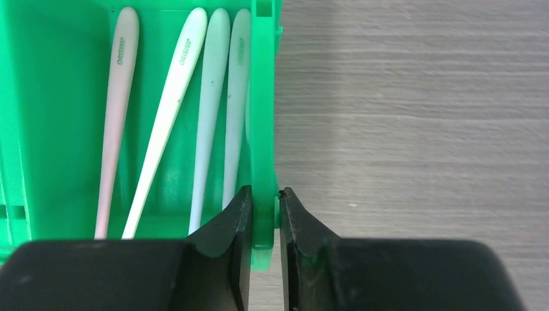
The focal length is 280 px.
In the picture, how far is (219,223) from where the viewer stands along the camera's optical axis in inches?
3.65

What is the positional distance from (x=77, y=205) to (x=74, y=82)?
7.1 centimetres

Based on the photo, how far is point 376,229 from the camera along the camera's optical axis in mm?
212

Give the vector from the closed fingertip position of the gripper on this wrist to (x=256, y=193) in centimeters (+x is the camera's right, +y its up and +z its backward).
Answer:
(-0.4, 0.3, 2.5)

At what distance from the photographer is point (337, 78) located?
0.637 ft

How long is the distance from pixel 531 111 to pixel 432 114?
72 millimetres

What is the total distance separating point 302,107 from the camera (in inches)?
7.76

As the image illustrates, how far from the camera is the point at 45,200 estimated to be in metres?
0.143

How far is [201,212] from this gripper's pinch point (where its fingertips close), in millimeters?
48

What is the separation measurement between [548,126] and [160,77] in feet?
0.908

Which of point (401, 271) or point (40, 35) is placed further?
point (40, 35)

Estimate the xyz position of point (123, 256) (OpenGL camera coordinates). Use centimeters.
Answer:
(-1.7, -1.2, -3.3)

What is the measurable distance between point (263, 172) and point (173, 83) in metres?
0.086

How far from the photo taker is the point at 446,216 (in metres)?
0.211

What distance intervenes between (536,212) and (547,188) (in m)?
0.019

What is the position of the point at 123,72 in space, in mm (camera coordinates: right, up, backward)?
(-90, 53, -170)

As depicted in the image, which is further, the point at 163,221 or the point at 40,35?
the point at 163,221

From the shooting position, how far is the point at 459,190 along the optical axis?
0.208m

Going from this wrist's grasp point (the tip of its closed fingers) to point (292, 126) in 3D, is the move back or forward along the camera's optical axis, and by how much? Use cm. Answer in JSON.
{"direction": "forward", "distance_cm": 5.0}

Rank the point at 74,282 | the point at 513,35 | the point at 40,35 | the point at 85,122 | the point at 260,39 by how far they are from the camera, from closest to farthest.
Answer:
1. the point at 74,282
2. the point at 260,39
3. the point at 40,35
4. the point at 85,122
5. the point at 513,35

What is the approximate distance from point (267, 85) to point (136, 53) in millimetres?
109

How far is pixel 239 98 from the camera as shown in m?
0.169

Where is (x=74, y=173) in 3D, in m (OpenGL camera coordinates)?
(-0.114, -0.008, -0.160)

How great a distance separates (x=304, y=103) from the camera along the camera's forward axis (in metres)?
0.197

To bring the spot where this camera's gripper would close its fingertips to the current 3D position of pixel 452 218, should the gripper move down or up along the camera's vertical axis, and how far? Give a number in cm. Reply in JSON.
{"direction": "down", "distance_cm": 2.7}

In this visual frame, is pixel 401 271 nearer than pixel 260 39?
Yes

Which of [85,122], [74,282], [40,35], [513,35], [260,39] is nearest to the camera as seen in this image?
[74,282]
